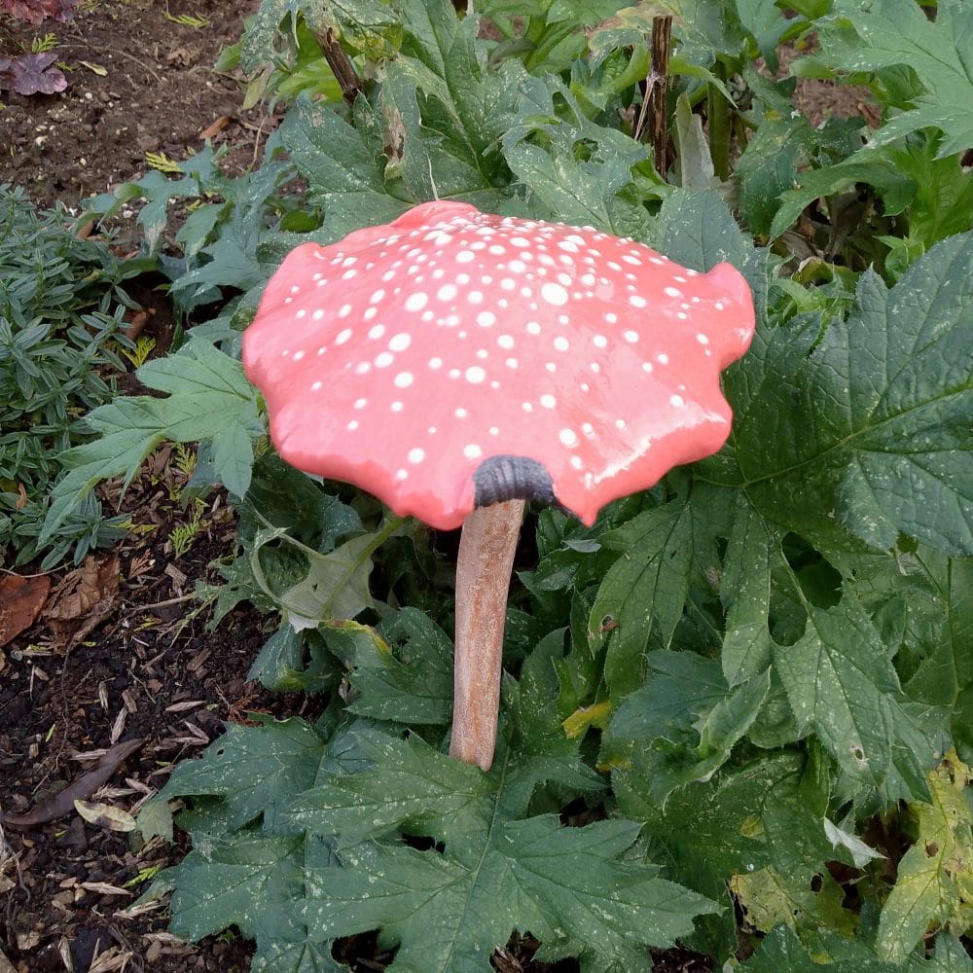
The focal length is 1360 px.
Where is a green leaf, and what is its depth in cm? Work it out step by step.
Location: (162, 420)
Edges: (54, 486), (249, 383)
Size in the image = √((249 − 54)² + (486 − 383)²) = 221 px
Real size ≈ 11.9 cm
Distance from the camera = focal length × real size / size in the image = 1360 × 11.9 / 221 = 73.2 cm
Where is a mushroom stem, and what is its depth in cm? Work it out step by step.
Location: (481, 627)
Edges: (469, 763), (492, 504)
Size in the image = √((492 − 469)² + (763 − 504)²) = 260 px
Real size ≈ 13.0 cm
Distance from the camera = focal length × real size / size in the image = 1360 × 13.0 / 260 = 68.0 cm
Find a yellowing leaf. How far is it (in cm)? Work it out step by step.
Location: (792, 902)
Edges: (730, 889), (854, 916)
Size in the image = √((854 − 730)² + (916 − 889)²) = 127 px
Real size ≈ 7.2 cm
Distance from the camera = focal length × real size / size in the image = 1360 × 7.2 / 127 = 77.1 cm
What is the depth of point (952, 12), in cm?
77.7
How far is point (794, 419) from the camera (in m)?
0.668
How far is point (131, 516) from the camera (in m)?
1.019
